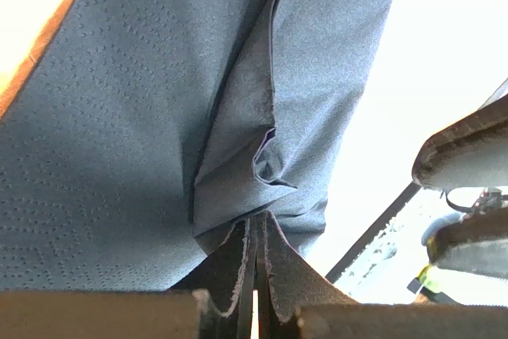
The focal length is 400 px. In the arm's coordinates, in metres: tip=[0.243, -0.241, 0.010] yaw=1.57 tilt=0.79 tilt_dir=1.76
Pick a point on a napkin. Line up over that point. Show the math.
Napkin: pixel (137, 126)
Going straight down, the gripper lands at: (245, 210)
Gap right in the image ≈ -0.036 m
Gap up in the image ≈ 0.059 m
Image right, in the arm's axes = (cos(yaw), sin(yaw)) = (cos(1.57), sin(1.57)) = (0.001, 1.000)
Image up, in the arm's axes = (-sin(yaw), cos(yaw)) = (-1.000, 0.001)
Move = gap right × image right + gap up × image up = -0.036 × (0.001, 1.000) + 0.059 × (-1.000, 0.001) = (-0.059, -0.036) m
New position = tip + move = (0.243, -0.241) + (-0.059, -0.036) = (0.184, -0.277) m
Distance to move = √((-0.059)² + (-0.036)²) = 0.069 m
Already lined up (within 0.02 m)? 0.069 ≥ 0.02, so no
